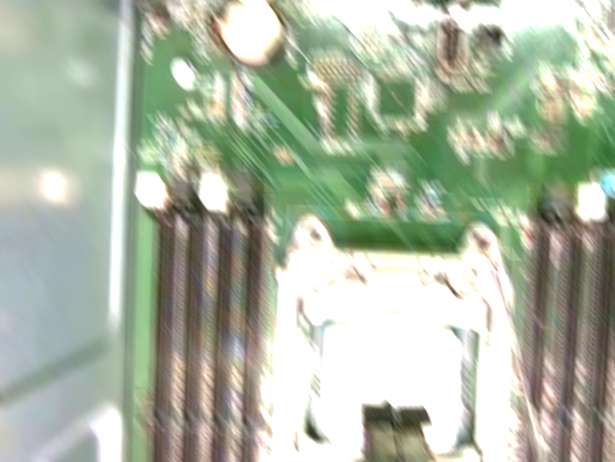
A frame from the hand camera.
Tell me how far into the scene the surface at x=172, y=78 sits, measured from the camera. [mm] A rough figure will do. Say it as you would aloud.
one hundred ninety-eight millimetres
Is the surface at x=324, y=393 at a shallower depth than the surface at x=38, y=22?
no
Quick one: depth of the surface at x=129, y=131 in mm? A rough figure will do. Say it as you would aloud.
one hundred ninety-nine millimetres
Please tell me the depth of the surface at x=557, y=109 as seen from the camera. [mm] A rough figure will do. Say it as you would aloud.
one hundred seventy-six millimetres
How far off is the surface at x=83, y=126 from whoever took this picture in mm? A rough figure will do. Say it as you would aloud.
one hundred seventy-five millimetres
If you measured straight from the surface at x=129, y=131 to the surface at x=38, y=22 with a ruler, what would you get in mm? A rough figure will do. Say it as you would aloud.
fifty-three millimetres
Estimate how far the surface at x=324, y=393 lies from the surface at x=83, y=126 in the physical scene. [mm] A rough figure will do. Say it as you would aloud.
one hundred eleven millimetres
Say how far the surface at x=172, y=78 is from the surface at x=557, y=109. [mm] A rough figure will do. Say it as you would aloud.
one hundred twenty-nine millimetres
